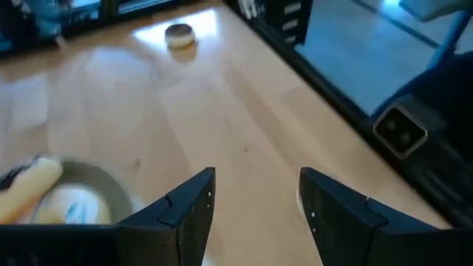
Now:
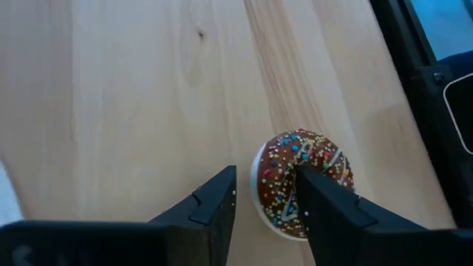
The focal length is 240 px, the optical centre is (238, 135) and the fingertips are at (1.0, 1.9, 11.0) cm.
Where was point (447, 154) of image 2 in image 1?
[399, 161]
